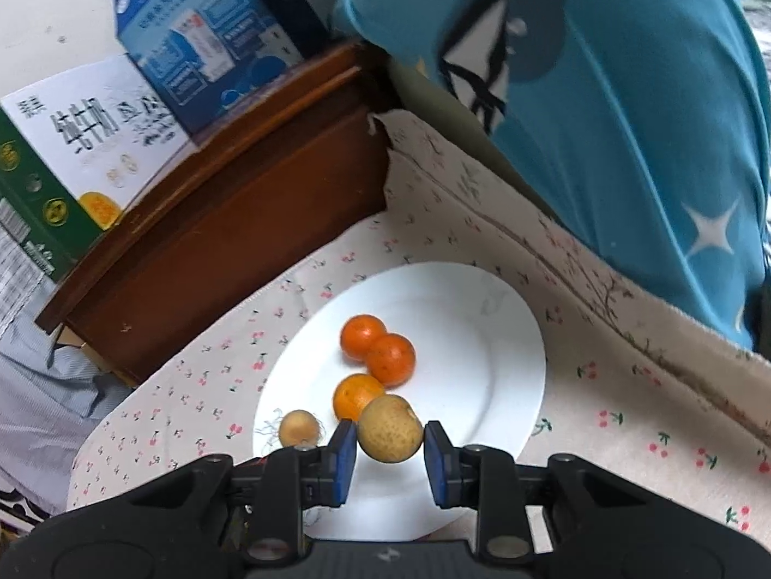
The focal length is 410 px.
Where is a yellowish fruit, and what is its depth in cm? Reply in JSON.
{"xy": [388, 428], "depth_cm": 13.9}
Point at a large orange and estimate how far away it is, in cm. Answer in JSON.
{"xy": [358, 389], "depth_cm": 23.7}
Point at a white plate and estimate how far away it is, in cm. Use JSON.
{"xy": [473, 332], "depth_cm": 25.3}
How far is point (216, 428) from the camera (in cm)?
32.8
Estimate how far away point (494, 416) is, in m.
0.21
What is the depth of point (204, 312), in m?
0.44
